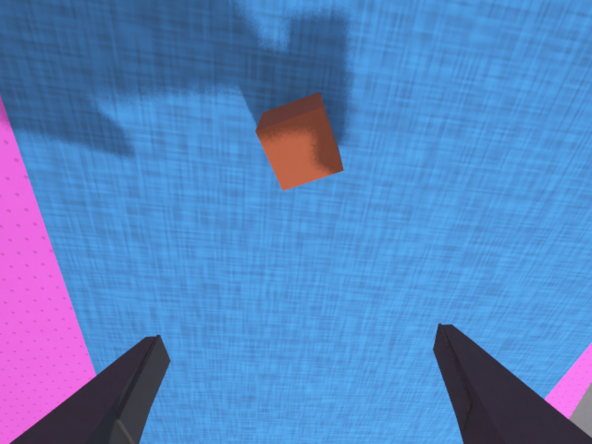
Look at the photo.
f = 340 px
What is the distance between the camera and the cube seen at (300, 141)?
~15.6 cm.
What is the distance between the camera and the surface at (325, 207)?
~21.0 cm.
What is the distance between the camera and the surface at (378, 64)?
~16.6 cm.
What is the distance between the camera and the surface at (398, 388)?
~31.1 cm.
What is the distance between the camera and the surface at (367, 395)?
~31.8 cm.
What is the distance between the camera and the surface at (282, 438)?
~35.9 cm.
